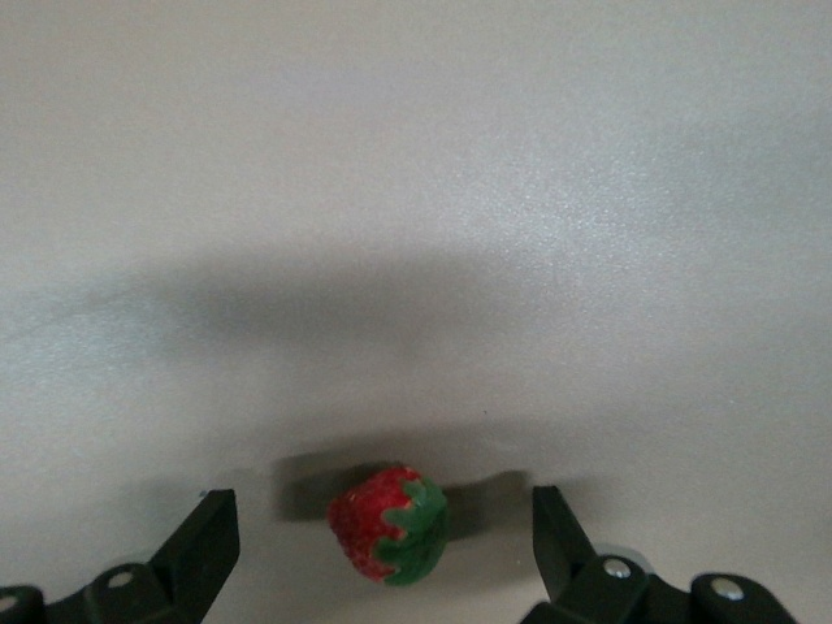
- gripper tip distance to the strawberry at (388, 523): 2.6 cm
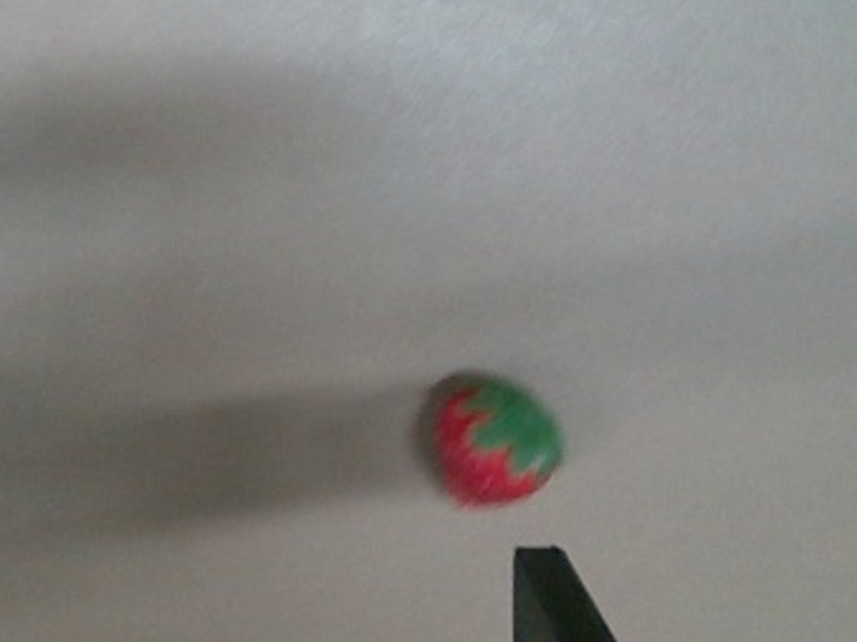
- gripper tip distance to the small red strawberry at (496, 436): 10.3 cm
